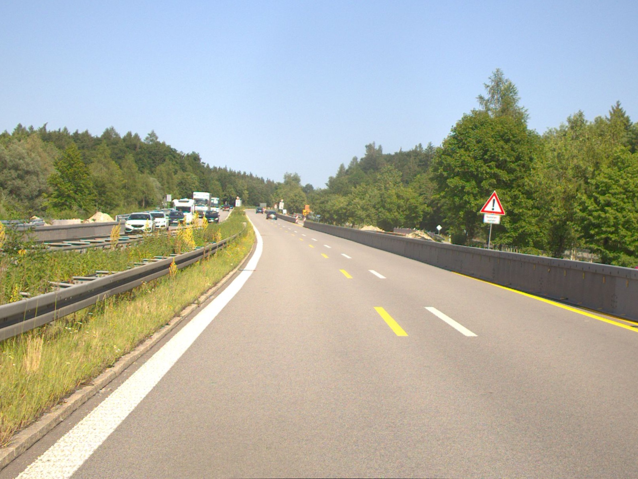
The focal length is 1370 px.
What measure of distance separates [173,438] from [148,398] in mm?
2026

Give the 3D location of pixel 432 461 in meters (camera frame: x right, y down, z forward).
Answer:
(0.73, 1.41, 8.74)

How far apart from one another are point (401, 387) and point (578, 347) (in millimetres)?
4645

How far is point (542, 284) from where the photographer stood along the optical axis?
29197 millimetres

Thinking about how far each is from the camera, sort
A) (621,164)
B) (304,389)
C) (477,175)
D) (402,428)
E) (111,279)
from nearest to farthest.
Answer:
(402,428) < (304,389) < (111,279) < (621,164) < (477,175)

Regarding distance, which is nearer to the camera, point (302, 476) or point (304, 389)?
point (302, 476)

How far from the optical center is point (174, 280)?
81.7 ft

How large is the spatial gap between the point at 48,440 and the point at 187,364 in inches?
205

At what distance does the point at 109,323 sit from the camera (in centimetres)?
1473

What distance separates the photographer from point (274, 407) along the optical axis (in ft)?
36.7

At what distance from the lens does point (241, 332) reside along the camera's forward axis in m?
18.5

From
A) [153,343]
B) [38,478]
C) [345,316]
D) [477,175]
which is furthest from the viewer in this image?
[477,175]

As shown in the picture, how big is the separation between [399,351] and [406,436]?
6.13 meters

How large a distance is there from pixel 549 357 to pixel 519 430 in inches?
209

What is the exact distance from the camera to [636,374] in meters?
13.5

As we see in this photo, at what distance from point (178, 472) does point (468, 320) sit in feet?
40.6

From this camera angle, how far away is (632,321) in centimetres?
2001

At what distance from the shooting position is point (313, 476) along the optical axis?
8190 mm

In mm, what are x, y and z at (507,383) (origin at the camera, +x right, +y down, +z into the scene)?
(1758, 1336, 12780)

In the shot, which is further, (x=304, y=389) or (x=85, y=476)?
(x=304, y=389)

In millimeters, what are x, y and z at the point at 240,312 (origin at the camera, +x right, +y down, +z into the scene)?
(-1277, 1178, 22258)

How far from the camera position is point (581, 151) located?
2276 inches

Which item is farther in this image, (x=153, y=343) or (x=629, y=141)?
(x=629, y=141)
